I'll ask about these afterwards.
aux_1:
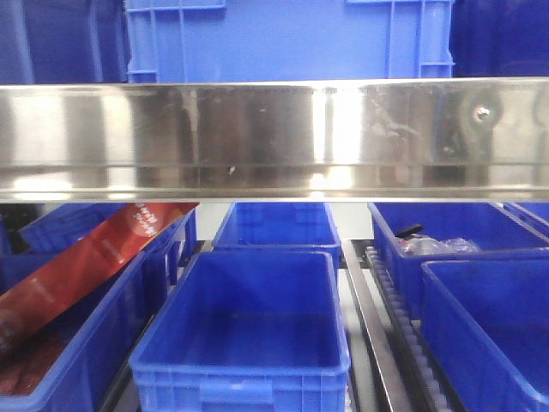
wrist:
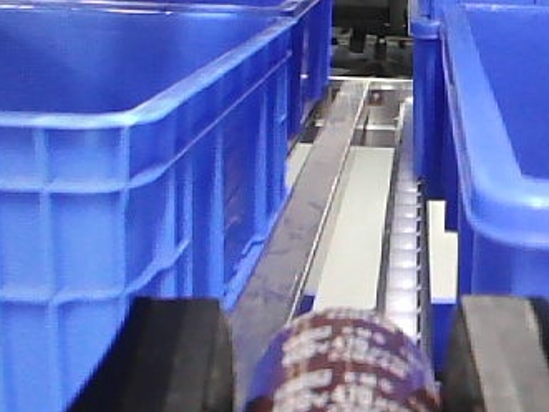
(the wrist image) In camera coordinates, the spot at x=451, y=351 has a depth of 11.2 cm.
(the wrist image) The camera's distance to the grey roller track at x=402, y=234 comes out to 69.0 cm.
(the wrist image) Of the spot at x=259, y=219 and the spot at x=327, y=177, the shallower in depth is the spot at x=259, y=219.
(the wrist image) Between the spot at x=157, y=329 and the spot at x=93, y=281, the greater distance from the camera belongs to the spot at x=93, y=281.
